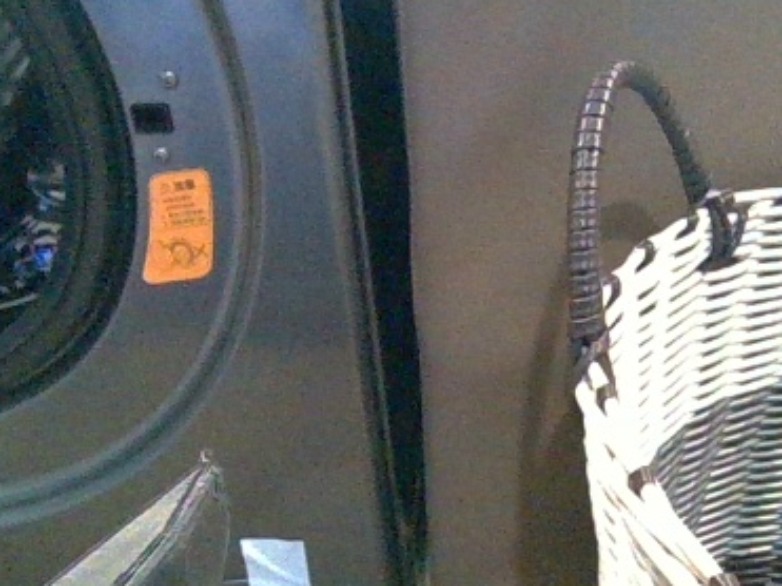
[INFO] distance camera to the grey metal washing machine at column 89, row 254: 17.5 inches
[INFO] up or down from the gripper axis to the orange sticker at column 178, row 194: down
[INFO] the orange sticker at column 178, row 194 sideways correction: left 6.3 inches
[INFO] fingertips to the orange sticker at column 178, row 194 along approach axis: 12.2 inches
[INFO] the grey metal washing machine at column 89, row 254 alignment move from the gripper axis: left 8.5 inches / down 5.3 inches
